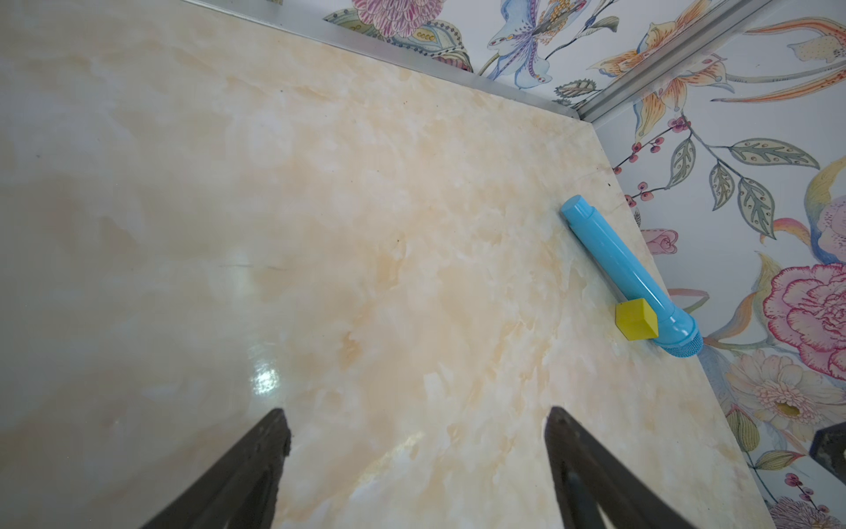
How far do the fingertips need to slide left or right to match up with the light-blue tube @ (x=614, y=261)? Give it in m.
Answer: 0.218 metres to the right
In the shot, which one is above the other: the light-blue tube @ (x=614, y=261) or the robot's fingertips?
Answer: the light-blue tube @ (x=614, y=261)
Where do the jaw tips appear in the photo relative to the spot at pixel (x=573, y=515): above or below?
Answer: above
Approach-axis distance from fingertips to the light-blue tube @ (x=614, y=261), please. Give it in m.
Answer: 0.230 metres
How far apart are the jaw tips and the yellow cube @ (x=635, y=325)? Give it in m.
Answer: 0.330 metres
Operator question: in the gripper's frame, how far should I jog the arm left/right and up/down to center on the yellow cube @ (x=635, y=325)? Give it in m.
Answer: 0.237 metres to the right; 0.120 metres down
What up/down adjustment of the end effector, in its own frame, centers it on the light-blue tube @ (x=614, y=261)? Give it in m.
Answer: 0.064 metres down
